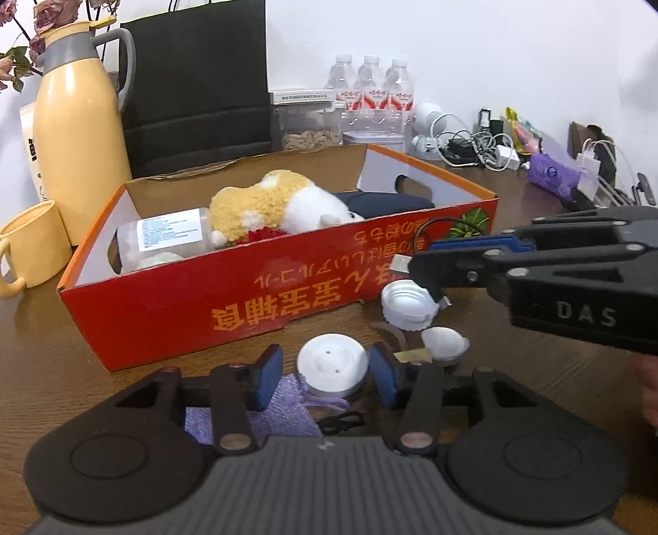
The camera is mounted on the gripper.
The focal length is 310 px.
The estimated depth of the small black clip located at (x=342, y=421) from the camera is 5 inches.
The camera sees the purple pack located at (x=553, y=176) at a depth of 19 inches.
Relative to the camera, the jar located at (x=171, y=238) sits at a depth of 9 inches.
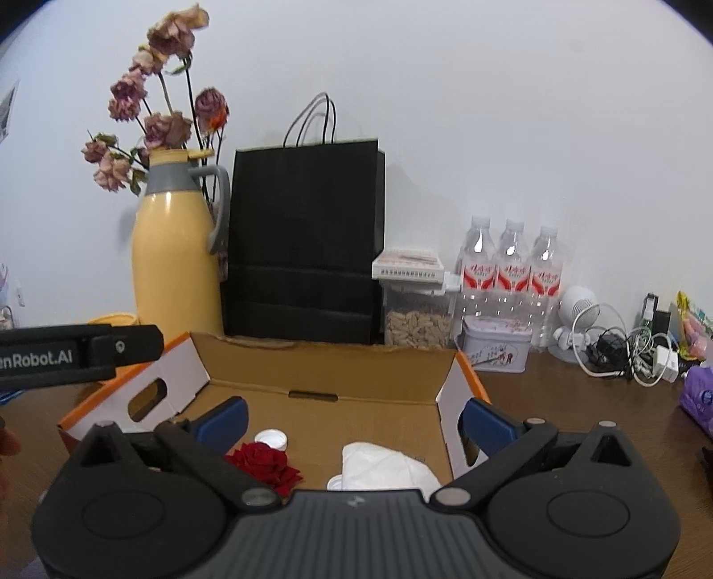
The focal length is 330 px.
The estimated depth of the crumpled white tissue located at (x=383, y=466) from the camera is 10 inches.
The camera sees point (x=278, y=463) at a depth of 9 inches.
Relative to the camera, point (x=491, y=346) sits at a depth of 18 inches.
